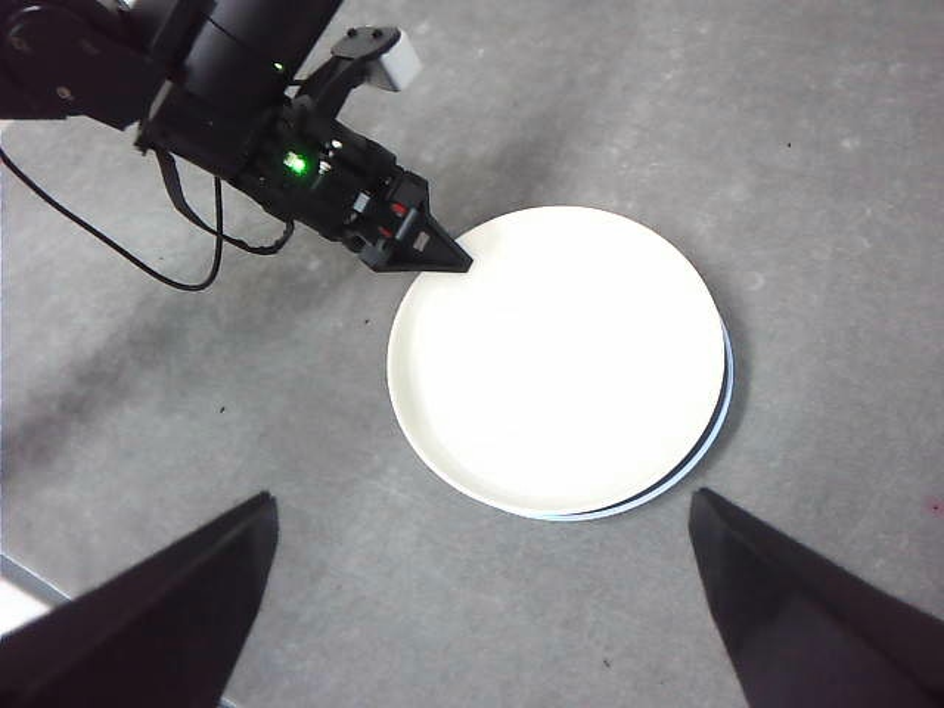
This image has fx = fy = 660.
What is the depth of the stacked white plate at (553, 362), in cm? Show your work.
Real size ≈ 21.9 cm
Edges: (387, 364), (733, 364)
Size in pixels = 733 - 387 = 346 px
Depth = focal length · real size / size in pixels = 660 · 21.9 / 346 = 41.8 cm
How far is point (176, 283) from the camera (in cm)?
55.5
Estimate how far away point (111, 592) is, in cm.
8.6
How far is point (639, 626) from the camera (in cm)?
35.5
